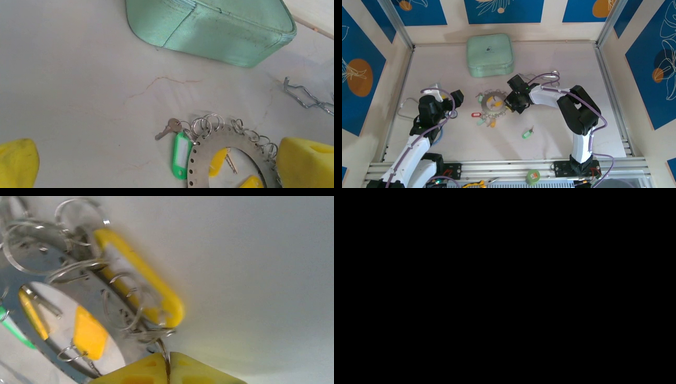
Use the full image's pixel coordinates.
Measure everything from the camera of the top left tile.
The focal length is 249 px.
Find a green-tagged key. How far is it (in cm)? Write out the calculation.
Location: (181, 154)
Edges: (179, 179), (184, 135)
Apparent size = √((184 − 179)² + (179 − 135)²) = 44 px
True size ≈ 4.6 cm
Distance from the camera = focal length × true size ÷ apparent size = 249 × 4.6 ÷ 44 = 26.0 cm
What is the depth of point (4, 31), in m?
0.25
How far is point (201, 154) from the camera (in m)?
0.28
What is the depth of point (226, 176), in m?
0.28
